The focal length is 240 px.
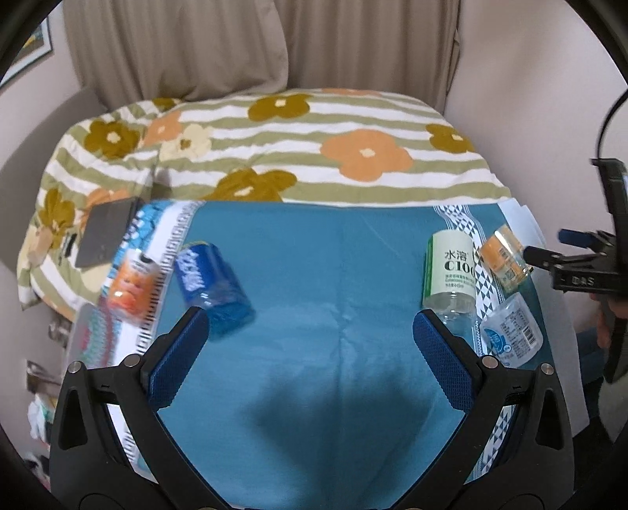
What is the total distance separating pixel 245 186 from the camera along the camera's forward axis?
63.8cm

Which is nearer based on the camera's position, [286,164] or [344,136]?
[286,164]

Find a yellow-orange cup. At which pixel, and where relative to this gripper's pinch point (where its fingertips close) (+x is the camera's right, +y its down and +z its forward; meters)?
[504,259], offset (0.247, -0.012, 0.106)

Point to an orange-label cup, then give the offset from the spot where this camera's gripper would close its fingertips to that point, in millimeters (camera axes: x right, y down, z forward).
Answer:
(131,288), offset (-209, 20, 88)

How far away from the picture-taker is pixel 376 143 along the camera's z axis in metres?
0.741

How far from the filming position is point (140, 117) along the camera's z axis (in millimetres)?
928

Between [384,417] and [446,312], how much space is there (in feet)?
0.415

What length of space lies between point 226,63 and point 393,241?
122.9 cm

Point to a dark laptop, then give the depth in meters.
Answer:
[105, 232], 0.551 meters

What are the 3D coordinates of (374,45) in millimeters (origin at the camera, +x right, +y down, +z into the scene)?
(324, -1018, 910)

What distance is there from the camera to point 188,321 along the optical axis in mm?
90

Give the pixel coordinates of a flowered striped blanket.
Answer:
(314, 145)

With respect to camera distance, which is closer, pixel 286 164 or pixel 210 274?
pixel 210 274

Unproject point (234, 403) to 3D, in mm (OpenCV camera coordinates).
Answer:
(-80, 167, 199)

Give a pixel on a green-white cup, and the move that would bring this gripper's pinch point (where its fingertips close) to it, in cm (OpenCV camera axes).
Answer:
(449, 275), offset (14.0, -0.1, 8.5)

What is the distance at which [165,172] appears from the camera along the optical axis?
2.264ft

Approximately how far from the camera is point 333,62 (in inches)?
39.55

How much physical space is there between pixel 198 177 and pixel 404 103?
960 mm

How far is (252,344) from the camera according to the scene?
237mm

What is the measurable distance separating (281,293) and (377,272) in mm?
118

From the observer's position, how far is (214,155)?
75.0cm

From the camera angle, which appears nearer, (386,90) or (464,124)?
(464,124)

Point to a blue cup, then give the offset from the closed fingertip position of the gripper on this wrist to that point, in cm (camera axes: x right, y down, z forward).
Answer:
[211,281], offset (-9.7, 0.3, 8.7)
